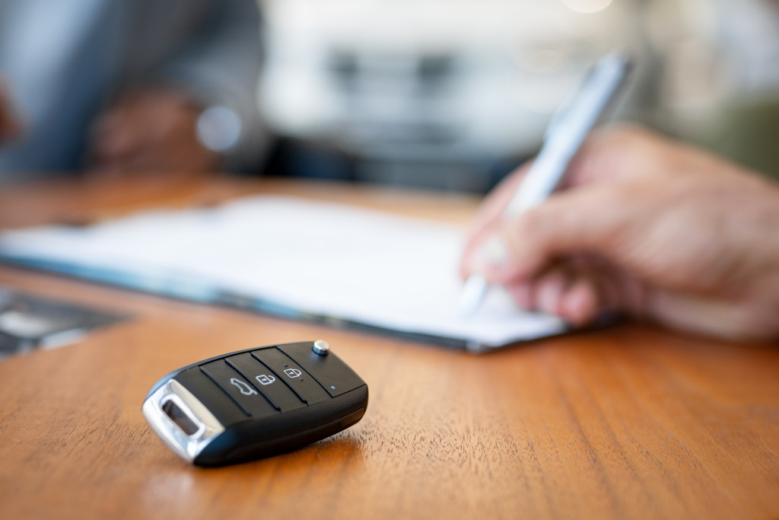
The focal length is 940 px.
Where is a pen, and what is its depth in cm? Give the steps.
Pixel: (558, 151)
Endpoints: (460, 314), (619, 52)
Size in pixels = √((619 - 460)² + (314 - 52)²) = 306 px
Physical size ≈ 13.9 cm
Distance = focal length × physical size / size in pixels = 940 × 13.9 / 306 = 42.7 cm
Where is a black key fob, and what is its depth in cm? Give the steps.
Pixel: (255, 402)
Endpoints: (147, 419), (367, 385)
Size in pixels = √((367 - 147)² + (419 - 385)²) = 223 px
Physical size ≈ 6.4 cm
Distance = focal length × physical size / size in pixels = 940 × 6.4 / 223 = 27.0 cm
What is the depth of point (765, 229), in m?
0.386
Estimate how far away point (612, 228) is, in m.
0.390
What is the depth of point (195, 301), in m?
0.399
